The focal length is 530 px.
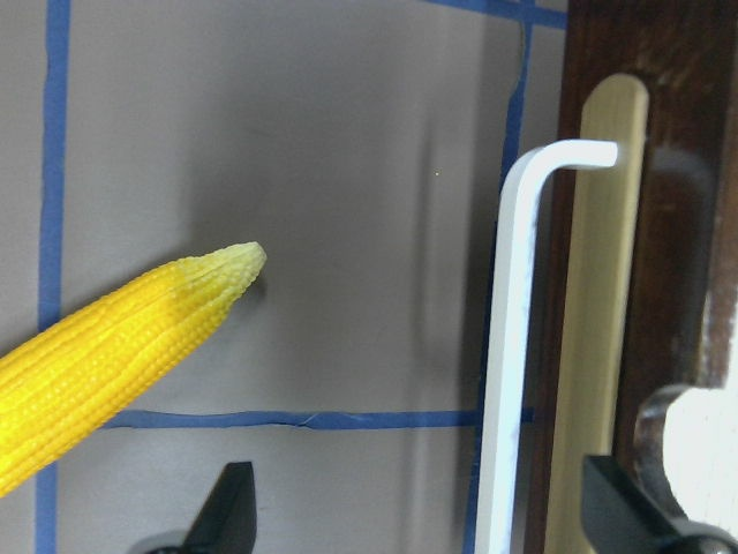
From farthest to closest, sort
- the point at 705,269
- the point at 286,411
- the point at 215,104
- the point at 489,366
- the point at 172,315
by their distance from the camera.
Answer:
the point at 286,411, the point at 215,104, the point at 172,315, the point at 489,366, the point at 705,269

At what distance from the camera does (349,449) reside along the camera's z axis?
0.315m

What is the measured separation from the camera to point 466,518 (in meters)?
0.340

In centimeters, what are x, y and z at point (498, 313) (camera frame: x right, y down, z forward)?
(4.0, 1.1, 16.8)

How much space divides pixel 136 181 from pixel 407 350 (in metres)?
0.174

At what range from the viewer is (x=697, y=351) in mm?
146

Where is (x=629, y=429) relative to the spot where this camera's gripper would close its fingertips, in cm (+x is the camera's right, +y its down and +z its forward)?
(6.7, -1.1, 0.5)

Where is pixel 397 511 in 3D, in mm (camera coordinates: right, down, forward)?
(15, 143, 328)

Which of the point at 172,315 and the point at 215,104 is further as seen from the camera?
the point at 215,104

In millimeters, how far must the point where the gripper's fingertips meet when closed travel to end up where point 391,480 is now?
177

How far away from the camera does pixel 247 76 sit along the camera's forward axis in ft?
0.913

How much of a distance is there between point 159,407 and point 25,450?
67 mm

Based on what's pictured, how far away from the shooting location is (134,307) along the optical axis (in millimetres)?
241

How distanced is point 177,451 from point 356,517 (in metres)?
0.113

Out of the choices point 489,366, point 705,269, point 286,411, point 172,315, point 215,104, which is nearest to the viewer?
point 705,269

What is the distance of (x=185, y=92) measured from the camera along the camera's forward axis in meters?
0.271

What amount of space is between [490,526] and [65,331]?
19.5cm

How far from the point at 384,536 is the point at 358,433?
6.9 centimetres

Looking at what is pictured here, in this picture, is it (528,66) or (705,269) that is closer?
(705,269)

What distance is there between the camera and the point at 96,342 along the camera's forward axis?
0.769 ft

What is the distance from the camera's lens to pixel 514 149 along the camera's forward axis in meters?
0.321

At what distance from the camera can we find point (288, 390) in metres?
0.302

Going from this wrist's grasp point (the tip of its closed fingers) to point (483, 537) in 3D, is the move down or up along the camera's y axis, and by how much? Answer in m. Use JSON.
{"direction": "down", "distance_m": 0.028}

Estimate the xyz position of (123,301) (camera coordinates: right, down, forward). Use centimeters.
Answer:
(-11.3, 1.0, 24.3)

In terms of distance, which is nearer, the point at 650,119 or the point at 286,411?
the point at 650,119

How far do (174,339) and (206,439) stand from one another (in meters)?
0.076

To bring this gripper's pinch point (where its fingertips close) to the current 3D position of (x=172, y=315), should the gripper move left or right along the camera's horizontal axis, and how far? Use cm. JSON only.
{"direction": "left", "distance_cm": 10.4}
